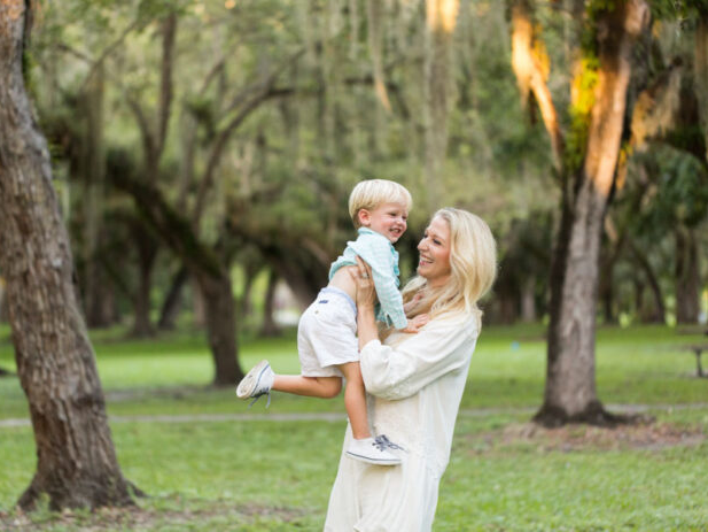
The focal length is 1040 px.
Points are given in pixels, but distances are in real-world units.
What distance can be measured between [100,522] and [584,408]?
5.70 metres

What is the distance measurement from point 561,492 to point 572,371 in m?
3.15

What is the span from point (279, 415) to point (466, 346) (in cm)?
1124

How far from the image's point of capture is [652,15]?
1054 cm

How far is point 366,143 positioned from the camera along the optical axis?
22366mm

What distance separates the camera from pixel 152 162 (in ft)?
58.4

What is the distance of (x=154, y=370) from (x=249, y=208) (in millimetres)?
4606

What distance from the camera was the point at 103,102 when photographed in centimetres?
1606

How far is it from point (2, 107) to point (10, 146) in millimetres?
274

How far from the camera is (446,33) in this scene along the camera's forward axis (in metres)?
10.3

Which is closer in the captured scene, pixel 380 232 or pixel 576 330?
pixel 380 232

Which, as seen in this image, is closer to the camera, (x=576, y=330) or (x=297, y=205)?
(x=576, y=330)

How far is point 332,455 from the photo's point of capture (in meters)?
10.7

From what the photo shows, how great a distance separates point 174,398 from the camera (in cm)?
1783

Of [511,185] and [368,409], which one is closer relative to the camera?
[368,409]

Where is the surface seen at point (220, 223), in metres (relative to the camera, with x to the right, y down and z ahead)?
(-2.67, -0.85, 20.78)

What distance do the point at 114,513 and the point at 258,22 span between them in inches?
479

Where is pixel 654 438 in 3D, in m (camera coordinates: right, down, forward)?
(2.95, 1.69, 10.23)

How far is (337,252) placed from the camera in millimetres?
25263

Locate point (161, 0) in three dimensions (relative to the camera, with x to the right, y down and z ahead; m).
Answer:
(-2.82, -3.87, 15.11)

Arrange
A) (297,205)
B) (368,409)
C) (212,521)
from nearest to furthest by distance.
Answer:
(368,409) → (212,521) → (297,205)

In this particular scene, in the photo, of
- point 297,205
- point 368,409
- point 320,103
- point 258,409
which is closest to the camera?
point 368,409

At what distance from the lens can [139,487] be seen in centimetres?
876
